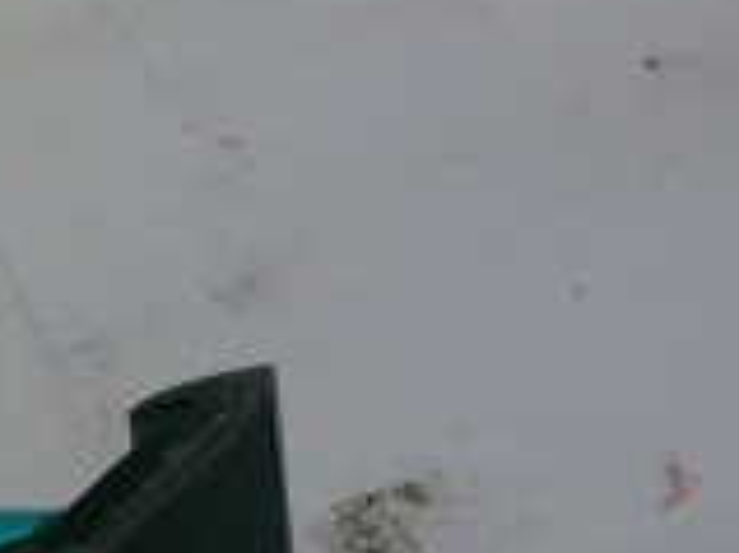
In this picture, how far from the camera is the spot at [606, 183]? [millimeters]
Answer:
Roughly 252 millimeters
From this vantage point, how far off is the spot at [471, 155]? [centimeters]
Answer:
Roughly 27 centimeters
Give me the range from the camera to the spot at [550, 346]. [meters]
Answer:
Roughly 0.21 meters
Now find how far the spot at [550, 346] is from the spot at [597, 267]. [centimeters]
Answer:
Roughly 3 centimeters
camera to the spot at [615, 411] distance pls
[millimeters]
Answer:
Roughly 197 millimeters
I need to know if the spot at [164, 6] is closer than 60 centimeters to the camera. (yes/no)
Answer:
Yes
